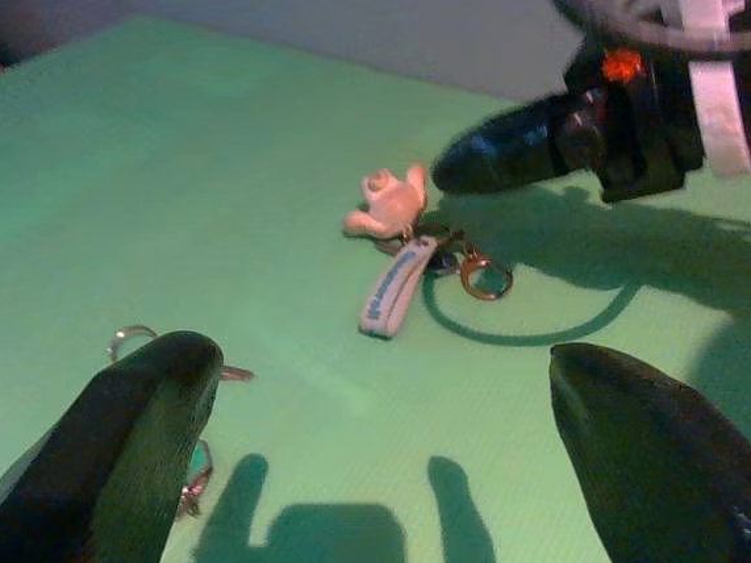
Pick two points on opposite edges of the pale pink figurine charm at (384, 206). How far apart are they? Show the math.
True size ~ 3.7 cm
Edge pixels: (383, 169), (386, 238)
Size in the image = sqrt((386 - 383)**2 + (238 - 169)**2) = 69 px
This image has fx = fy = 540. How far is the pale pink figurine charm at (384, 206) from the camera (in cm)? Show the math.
Distance from the camera = focal length * true size / size in the image = 540 * 3.7 / 69 = 29.0 cm
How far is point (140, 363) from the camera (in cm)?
8.0
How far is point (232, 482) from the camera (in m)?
0.196
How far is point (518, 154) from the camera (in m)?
0.199
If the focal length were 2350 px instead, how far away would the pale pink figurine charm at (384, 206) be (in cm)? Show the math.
Distance from the camera = focal length * true size / size in the image = 2350 * 3.7 / 69 = 126.0 cm
